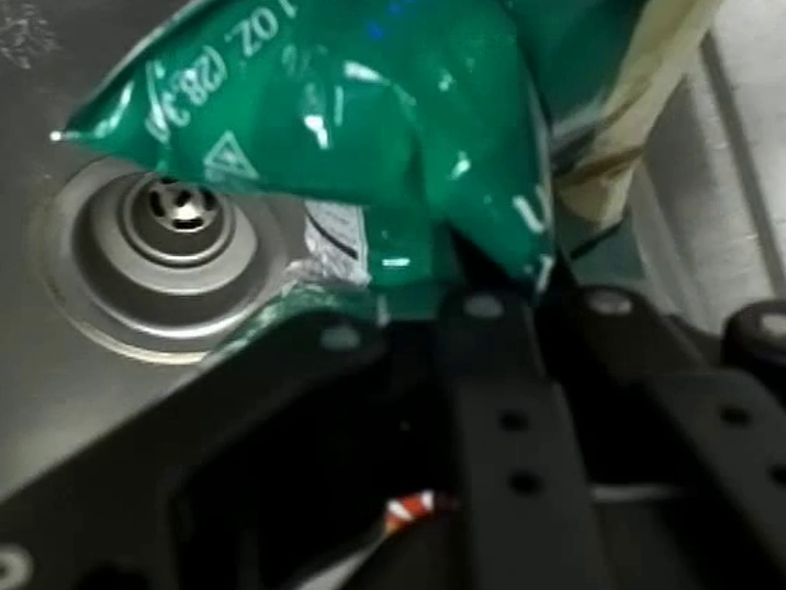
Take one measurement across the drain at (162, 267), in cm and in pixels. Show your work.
Physical size ≈ 11.0 cm
Edges: (41, 238), (270, 294)
Size in the image = √((270 − 41)² + (294 − 238)²) = 236 px
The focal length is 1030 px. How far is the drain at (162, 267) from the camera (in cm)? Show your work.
Distance = focal length × physical size / size in the image = 1030 × 11.0 / 236 = 48.0 cm
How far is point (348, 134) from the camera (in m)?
0.129
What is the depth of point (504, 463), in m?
0.090
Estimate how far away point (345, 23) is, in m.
0.128
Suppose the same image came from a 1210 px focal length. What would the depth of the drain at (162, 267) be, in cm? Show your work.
Distance = focal length × physical size / size in the image = 1210 × 11.0 / 236 = 56.4 cm
